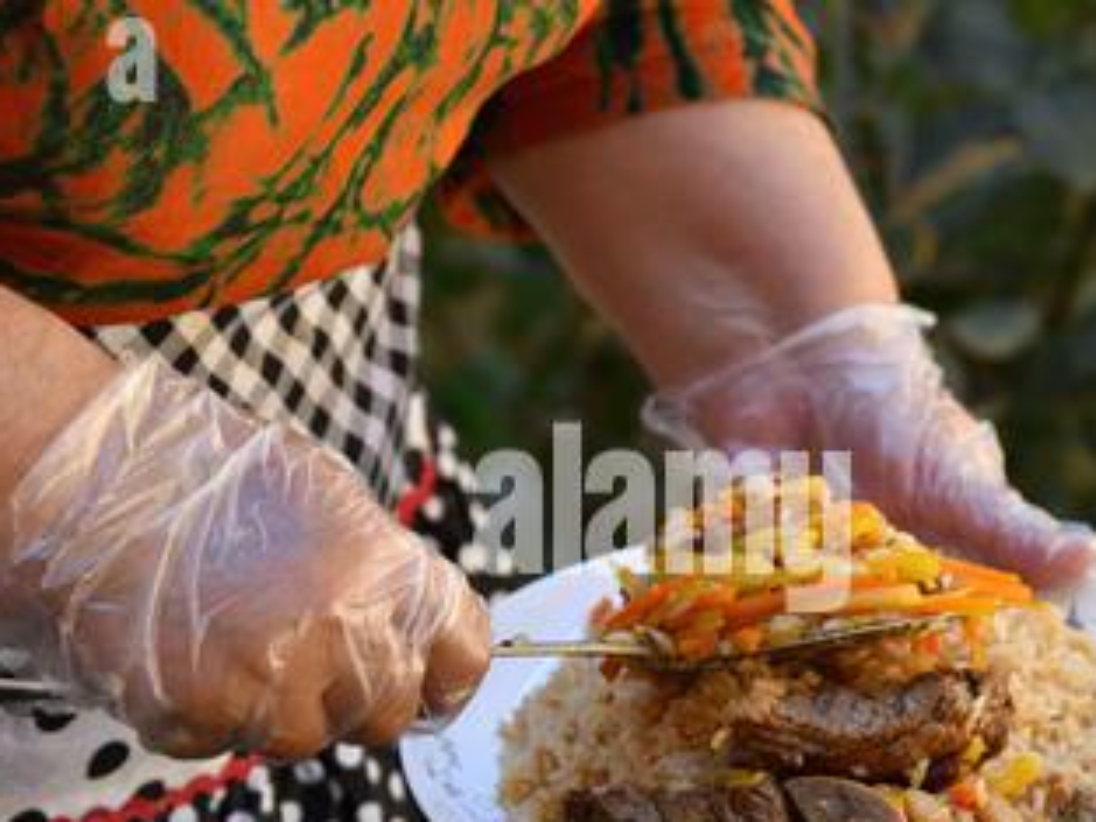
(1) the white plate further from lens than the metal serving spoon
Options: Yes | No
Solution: Yes
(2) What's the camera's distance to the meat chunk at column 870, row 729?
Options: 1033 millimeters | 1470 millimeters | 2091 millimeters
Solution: 1033 millimeters
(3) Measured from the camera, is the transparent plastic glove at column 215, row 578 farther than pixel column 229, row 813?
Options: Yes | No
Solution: No
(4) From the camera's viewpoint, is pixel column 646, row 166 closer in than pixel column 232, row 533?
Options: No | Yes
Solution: No
